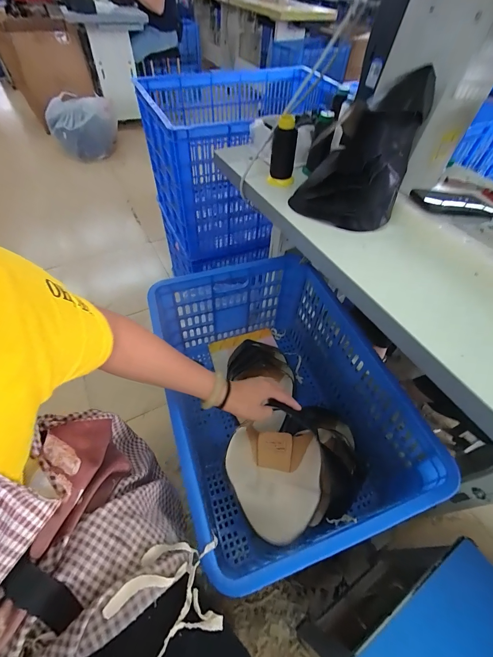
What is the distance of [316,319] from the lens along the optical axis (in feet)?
2.630

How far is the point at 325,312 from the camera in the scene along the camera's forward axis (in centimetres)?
72.6

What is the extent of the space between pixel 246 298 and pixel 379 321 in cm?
43.5

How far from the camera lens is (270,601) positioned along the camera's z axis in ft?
2.533

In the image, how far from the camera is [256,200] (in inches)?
25.77

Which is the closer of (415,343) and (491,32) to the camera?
(415,343)

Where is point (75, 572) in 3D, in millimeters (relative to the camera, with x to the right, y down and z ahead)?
(-179, 256, 311)

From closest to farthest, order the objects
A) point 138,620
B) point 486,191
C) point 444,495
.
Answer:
point 138,620, point 444,495, point 486,191

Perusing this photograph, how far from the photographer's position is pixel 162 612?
0.306 meters

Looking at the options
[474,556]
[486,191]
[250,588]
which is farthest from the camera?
[486,191]

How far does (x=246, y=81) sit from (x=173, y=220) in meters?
0.602

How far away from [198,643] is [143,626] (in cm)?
5.7

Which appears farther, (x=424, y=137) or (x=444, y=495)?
(x=424, y=137)

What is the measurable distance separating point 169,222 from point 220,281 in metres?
0.524

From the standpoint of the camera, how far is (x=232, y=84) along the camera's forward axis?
1.100 metres

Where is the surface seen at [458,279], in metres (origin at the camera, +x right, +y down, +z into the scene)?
(0.357, -0.082, 0.500)

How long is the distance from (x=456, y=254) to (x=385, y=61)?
16.00 inches

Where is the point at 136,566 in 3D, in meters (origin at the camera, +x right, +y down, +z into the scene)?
(-0.122, 0.266, 0.332)

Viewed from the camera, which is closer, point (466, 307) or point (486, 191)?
point (466, 307)

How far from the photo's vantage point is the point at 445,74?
536 millimetres

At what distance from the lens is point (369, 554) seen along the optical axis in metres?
0.833

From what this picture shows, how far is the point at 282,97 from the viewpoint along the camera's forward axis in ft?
3.935

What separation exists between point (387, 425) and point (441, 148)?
0.571 metres
